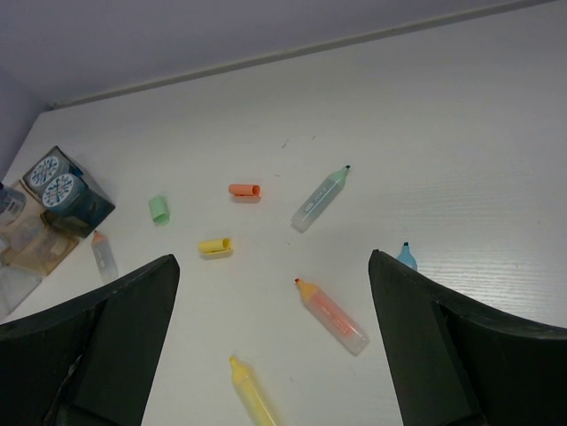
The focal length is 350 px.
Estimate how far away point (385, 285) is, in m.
0.126
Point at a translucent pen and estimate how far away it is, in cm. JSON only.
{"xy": [335, 181], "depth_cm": 44.6}
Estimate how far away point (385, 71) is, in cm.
51.5
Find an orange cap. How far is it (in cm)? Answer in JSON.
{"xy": [251, 191], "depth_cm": 47.2}
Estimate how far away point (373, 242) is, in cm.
40.0
